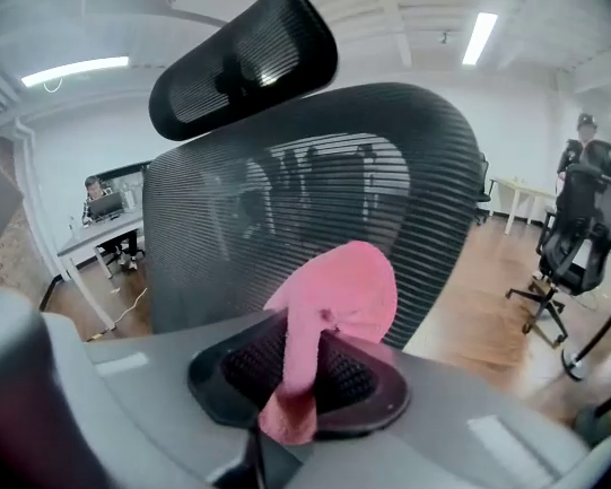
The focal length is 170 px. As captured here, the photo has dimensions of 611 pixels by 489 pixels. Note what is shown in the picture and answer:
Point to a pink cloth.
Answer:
(337,295)

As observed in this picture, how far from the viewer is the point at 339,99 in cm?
10.1

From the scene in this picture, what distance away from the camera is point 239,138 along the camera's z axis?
15.3cm

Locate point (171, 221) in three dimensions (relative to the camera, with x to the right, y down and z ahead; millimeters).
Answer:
(-211, -31, 224)

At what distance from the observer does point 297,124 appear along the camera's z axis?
12.1 cm

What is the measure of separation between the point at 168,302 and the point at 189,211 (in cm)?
17.5

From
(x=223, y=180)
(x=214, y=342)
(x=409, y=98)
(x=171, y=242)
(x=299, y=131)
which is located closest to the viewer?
(x=214, y=342)

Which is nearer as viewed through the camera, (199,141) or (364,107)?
(364,107)

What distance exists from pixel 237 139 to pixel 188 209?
0.392ft

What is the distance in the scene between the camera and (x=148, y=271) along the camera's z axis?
27.5 cm

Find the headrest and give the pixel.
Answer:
[239, 55]

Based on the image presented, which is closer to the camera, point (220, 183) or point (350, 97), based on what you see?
point (350, 97)

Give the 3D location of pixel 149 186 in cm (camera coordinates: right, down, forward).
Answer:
(-32.6, -11.3, 26.7)

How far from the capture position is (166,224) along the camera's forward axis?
232 millimetres

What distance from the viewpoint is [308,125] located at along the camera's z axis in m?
0.116

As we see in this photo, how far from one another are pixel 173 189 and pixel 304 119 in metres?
0.234

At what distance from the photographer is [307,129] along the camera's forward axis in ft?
0.383

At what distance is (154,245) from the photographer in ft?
0.848

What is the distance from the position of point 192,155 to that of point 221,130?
6.7 centimetres
